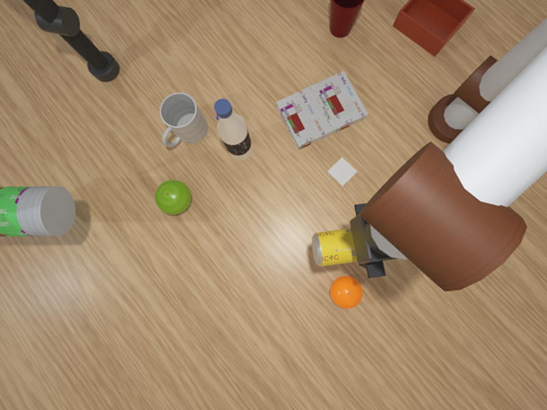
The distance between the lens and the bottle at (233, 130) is 25 in.
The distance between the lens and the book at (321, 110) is 31 in.
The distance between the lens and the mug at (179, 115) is 31 in.
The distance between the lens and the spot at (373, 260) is 15 in.
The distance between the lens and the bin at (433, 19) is 33 in.
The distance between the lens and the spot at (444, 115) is 30 in.
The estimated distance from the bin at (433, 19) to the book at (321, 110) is 15 in.
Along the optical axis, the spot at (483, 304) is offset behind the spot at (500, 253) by 19 in.
